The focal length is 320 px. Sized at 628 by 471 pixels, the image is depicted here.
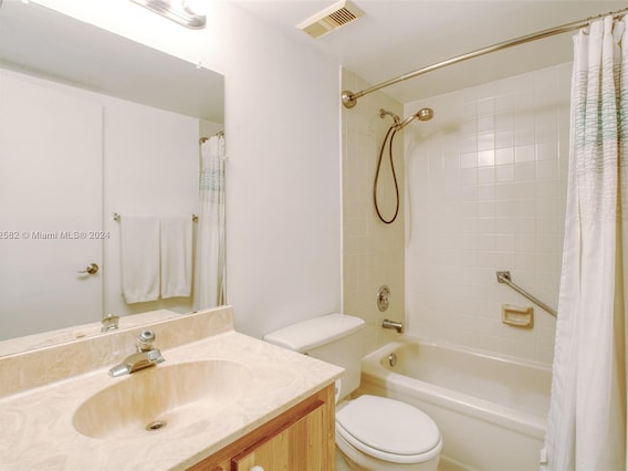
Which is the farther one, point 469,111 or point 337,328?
point 469,111

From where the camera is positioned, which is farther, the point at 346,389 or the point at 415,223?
the point at 415,223

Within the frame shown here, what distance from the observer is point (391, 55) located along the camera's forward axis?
1769mm

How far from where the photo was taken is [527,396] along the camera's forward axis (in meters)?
1.91

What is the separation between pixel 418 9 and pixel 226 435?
1662 millimetres

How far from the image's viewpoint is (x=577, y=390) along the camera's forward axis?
1.17 m

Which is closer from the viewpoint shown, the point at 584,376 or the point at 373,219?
the point at 584,376

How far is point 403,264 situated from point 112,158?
6.68 ft

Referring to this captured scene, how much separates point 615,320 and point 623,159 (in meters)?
0.59

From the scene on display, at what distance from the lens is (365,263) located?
2.06 metres

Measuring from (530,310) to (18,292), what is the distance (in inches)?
96.0

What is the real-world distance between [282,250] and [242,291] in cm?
28

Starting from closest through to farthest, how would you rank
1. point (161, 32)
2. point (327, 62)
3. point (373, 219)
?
point (161, 32) → point (327, 62) → point (373, 219)

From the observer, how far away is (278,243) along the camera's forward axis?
151 centimetres

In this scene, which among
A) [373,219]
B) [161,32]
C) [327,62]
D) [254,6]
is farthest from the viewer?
[373,219]

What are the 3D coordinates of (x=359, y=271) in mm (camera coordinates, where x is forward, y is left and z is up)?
(2011, -288, -224)

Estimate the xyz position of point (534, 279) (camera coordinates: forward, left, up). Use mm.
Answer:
(1995, -1384, -274)

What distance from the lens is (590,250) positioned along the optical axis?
1176 mm

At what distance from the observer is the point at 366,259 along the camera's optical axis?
2.07 meters

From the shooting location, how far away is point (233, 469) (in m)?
0.68

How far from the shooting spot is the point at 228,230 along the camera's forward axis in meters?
1.31

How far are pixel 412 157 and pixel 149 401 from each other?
7.43 ft

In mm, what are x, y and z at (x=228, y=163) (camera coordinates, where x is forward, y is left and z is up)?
(1312, 343, 291)
